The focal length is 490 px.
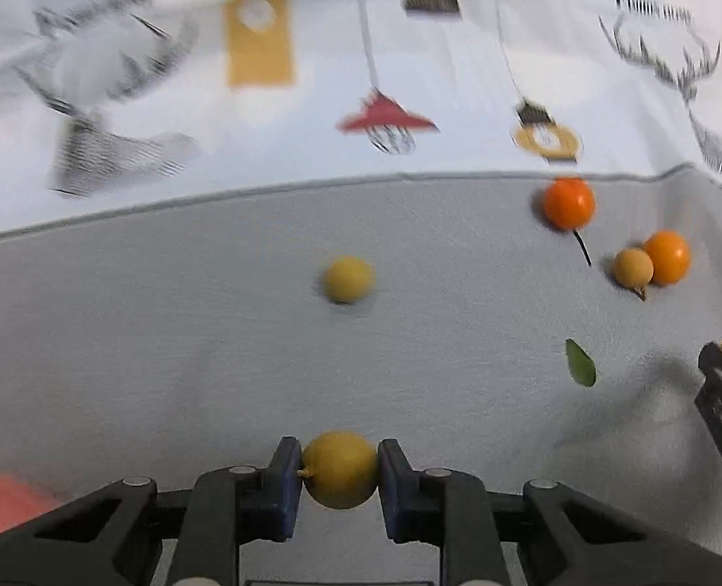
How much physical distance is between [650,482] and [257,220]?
298 mm

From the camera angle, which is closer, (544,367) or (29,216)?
(544,367)

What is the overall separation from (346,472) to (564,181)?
0.925 feet

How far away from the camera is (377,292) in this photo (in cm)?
29.2

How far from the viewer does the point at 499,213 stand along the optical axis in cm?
33.5

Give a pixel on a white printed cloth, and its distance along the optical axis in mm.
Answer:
[329, 93], 396 mm

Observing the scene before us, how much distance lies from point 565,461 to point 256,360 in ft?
0.589

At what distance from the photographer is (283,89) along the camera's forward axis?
39.5 centimetres

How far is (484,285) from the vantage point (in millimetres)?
299

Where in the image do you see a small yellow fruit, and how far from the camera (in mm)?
[340, 469], 120 mm

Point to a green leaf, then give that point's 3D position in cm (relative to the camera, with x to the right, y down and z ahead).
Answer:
(581, 363), at (13.4, 4.0, 27.1)

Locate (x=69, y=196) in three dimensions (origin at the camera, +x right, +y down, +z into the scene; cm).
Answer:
(-22.7, -8.0, 32.7)

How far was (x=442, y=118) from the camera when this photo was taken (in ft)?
1.289

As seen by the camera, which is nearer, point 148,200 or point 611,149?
point 148,200

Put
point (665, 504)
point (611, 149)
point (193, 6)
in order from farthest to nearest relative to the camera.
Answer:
1. point (611, 149)
2. point (193, 6)
3. point (665, 504)

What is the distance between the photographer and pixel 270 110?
38.2 cm

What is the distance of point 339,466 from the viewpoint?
0.395 ft

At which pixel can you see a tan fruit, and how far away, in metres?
[632,266], 0.302 metres

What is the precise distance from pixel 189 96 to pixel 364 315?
262 millimetres

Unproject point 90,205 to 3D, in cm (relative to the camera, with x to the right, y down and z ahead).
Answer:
(-20.3, -7.0, 32.3)

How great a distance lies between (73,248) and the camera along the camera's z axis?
300 millimetres
